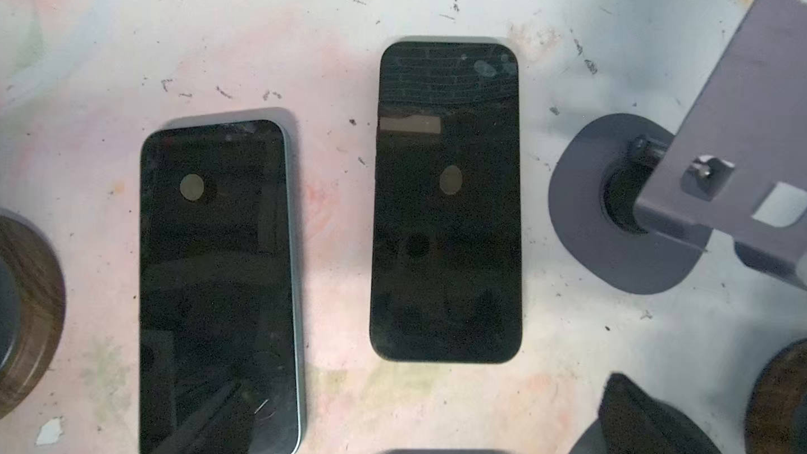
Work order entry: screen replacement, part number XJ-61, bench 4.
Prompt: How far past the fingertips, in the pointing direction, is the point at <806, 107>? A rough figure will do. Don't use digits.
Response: Five centimetres

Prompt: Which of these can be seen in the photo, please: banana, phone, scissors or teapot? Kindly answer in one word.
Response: Phone

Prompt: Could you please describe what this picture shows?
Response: Two dark, glossy phone-like panels lie on a pale, stained surface, with a grey metal bracket, a grey rounded piece and brown wood-patterned round objects around them.

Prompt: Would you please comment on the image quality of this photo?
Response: Somewhat grainy, but clear enough

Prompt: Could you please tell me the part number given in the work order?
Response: XJ-61

